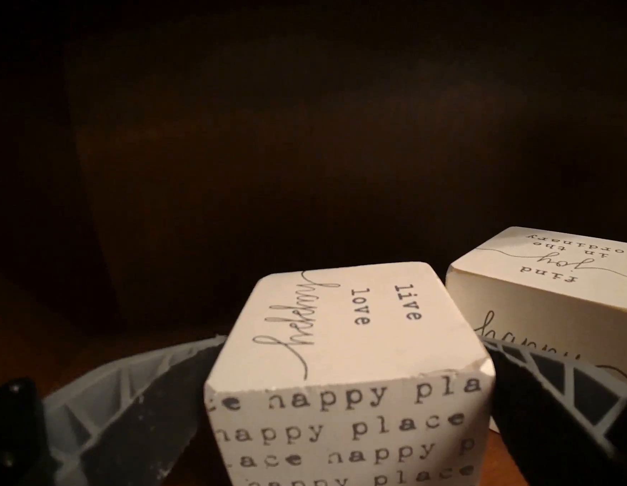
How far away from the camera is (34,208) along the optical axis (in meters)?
0.225

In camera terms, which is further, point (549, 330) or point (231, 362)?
point (549, 330)

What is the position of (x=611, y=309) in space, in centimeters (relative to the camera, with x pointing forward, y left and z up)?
(9.5, -9.6, -2.2)

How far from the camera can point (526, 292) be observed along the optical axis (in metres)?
0.116

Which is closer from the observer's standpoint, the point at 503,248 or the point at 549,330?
the point at 549,330

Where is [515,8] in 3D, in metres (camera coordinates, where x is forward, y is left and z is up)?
(0.257, -0.171, 0.204)

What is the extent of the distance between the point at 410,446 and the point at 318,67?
0.268m

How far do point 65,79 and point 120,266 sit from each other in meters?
0.165

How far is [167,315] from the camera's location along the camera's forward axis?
0.317 meters

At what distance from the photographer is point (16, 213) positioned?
0.678 feet

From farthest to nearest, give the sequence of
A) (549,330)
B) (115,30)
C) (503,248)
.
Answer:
(115,30), (503,248), (549,330)

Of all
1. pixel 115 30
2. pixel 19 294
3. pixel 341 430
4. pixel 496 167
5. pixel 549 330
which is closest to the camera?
pixel 341 430

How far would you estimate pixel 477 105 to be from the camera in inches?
11.11

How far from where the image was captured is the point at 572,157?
298mm

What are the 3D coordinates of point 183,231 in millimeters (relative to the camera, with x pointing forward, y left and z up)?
(305, 113, 10)

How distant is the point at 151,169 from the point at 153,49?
0.095 meters

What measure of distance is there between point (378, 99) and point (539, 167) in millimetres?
169

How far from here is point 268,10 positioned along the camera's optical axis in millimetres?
256

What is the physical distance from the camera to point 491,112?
0.284 metres

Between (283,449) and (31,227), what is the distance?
236 millimetres

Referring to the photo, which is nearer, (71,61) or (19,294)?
(19,294)

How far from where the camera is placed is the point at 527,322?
11.8 centimetres

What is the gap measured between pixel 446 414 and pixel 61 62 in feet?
1.152
